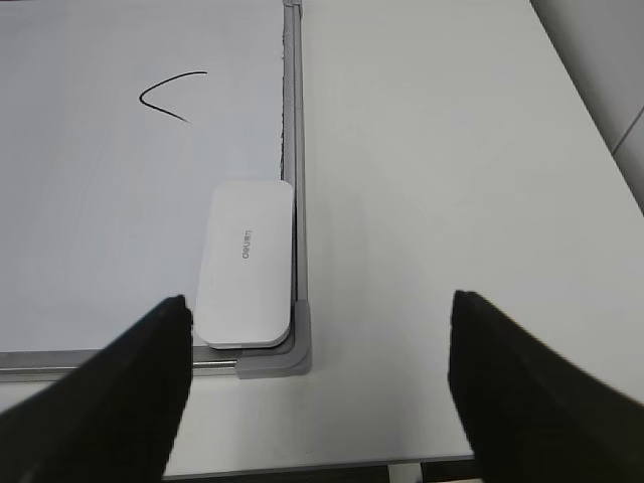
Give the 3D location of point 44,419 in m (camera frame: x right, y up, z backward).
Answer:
(-0.040, -0.028, -0.071)

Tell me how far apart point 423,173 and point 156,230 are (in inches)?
8.68

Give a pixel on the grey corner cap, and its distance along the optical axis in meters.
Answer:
(288,356), 0.311 meters

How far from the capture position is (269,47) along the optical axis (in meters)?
0.505

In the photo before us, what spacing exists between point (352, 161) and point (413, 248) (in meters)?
0.098

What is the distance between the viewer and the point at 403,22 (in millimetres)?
536

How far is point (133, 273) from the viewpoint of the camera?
1.177 feet

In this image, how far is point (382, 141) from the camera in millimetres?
438

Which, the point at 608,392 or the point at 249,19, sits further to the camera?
the point at 249,19

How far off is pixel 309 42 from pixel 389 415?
1.237 ft

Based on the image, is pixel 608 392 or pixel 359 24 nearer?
pixel 608 392

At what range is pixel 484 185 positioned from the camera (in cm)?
40.9

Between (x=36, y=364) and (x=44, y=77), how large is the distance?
296mm

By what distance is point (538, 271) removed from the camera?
0.364m

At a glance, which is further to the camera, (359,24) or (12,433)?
(359,24)

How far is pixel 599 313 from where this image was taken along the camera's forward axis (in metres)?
0.345

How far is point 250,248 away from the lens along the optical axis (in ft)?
1.118

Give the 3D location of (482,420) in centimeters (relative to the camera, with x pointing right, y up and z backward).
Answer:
(3.2, -4.0, -10.2)
